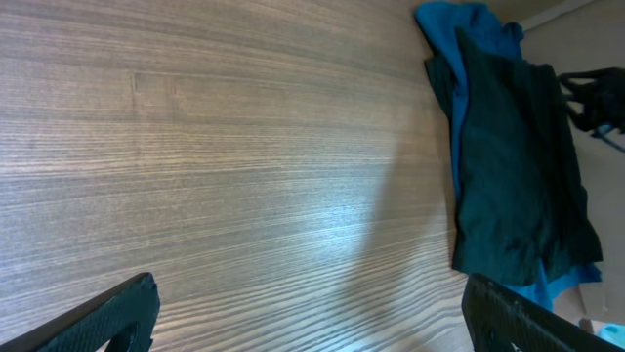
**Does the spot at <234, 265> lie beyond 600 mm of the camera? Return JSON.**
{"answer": false}

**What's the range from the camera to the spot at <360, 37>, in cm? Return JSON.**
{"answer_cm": 51.0}

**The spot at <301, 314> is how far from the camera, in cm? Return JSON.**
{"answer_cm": 35.3}

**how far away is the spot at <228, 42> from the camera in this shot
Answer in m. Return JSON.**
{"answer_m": 0.373}

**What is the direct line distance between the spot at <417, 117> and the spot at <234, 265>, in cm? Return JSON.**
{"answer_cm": 39.6}

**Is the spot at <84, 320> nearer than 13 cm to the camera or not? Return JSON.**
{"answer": true}

